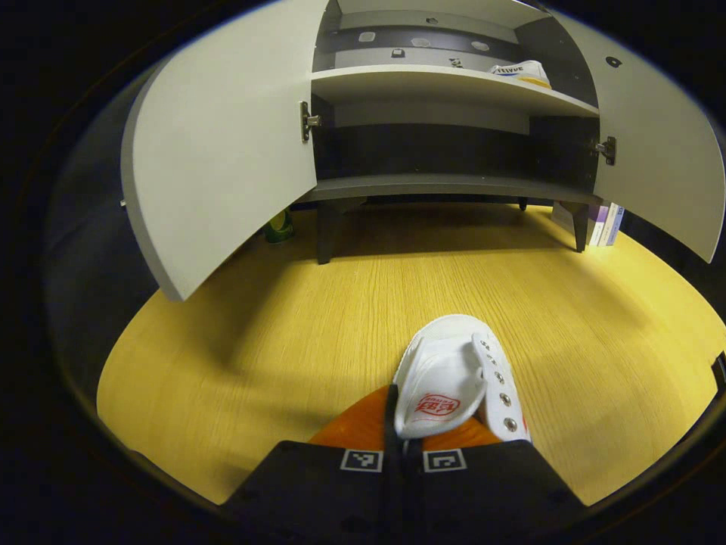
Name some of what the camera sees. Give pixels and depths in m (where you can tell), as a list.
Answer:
- wooden floor (296, 318): 0.292 m
- white canvas sneaker (457, 378)
- shoe cabinet (448, 185): 0.283 m

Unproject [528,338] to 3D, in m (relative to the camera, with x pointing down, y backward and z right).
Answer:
(0.082, -0.206, 0.174)

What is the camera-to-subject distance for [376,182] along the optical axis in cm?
30.7

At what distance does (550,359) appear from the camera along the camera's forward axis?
17.6 centimetres

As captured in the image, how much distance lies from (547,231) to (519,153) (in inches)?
9.10

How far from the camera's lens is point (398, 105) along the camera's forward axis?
1.305 feet

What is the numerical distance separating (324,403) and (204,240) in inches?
7.05

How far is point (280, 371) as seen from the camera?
22.5 centimetres

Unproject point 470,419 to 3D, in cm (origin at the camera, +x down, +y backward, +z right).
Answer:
(8.1, -8.8, 4.8)

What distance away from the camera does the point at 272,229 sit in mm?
448

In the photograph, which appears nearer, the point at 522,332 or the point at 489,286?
the point at 522,332

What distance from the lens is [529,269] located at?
0.311 metres

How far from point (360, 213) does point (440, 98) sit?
0.353 m

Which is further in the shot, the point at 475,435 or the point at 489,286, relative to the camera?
the point at 489,286

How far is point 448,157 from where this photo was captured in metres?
0.459

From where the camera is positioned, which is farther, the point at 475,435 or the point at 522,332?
the point at 522,332

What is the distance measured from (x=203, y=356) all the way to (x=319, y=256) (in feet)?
0.822

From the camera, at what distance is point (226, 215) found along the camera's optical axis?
0.479 ft
